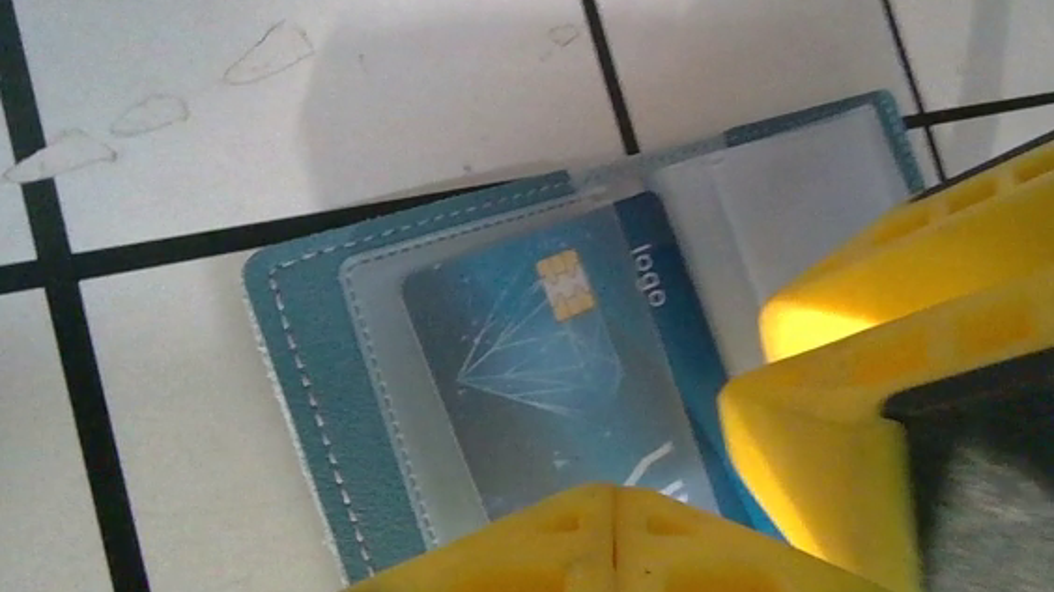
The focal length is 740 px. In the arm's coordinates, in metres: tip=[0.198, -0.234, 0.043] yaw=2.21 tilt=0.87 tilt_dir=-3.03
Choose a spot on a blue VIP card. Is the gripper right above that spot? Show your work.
Blue VIP card: pixel (542, 346)
Going straight down, the gripper lands at: (514, 510)
Offset right in the image ≈ 0.003 m
Offset up in the image ≈ 0.026 m
Image right, in the arm's axes = (cos(yaw), sin(yaw)) = (cos(2.21), sin(2.21)) = (-0.597, 0.803)
Image up, in the arm's axes = (-sin(yaw), cos(yaw)) = (-0.803, -0.597)
Move = offset right × image right + offset up × image up = 0.003 × (-0.597, 0.803) + 0.026 × (-0.803, -0.597) = (-0.023, -0.013) m
New position = tip + move = (0.198, -0.234) + (-0.023, -0.013) = (0.175, -0.247) m
Distance to move = √((-0.023)² + (-0.013)²) = 0.026 m
Lined up (within 0.02 m)? 0.026 ≥ 0.02, so no
